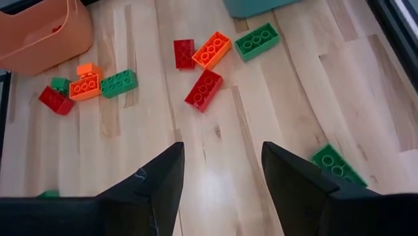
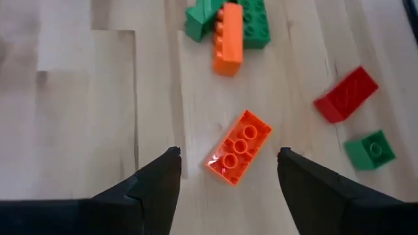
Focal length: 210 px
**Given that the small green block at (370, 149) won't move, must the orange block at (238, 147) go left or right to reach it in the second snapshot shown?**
Right.

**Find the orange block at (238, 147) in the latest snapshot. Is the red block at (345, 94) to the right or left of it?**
Right.

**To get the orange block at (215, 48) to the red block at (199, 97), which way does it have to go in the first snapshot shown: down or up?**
Down.

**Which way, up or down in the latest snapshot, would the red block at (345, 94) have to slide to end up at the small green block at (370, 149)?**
Down.

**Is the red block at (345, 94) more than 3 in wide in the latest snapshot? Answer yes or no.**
No.

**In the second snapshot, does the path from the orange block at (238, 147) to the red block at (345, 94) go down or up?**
Up.

